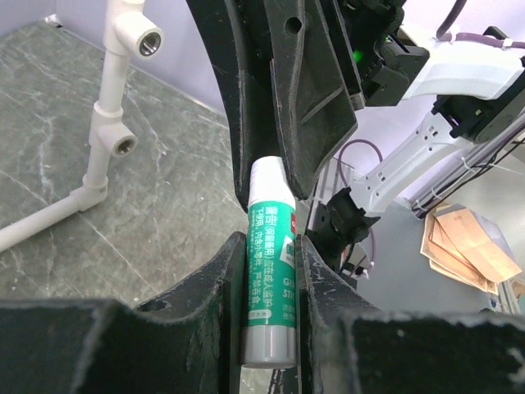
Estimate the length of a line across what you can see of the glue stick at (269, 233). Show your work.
True size: about 8.2 cm
Opposite edges: (269, 157), (269, 368)
Apparent size = 368 - 157 = 211 px
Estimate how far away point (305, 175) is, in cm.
15.3
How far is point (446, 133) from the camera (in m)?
0.497
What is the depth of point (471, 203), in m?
1.130
